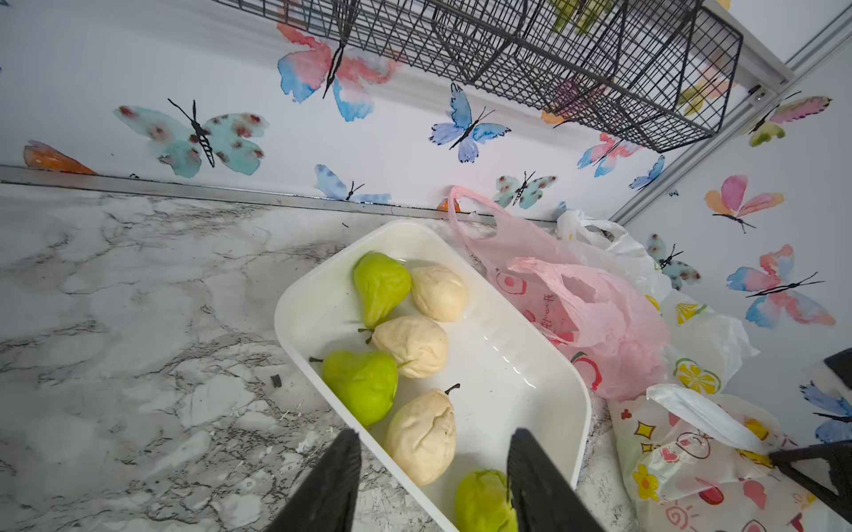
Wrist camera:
(1) Sweeping your eyes across from the right edge, would the pink bag at 599,320 be seen after or before the midpoint?
Solution: before
(2) Which way, right or left, should a helper shove the green pear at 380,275, as seen by the camera, so the gap between it and the gripper shrinks?
Solution: right
(3) If the next step is grabbing the green pear, which way, left or right in the camera image, should the gripper head?
Solution: left
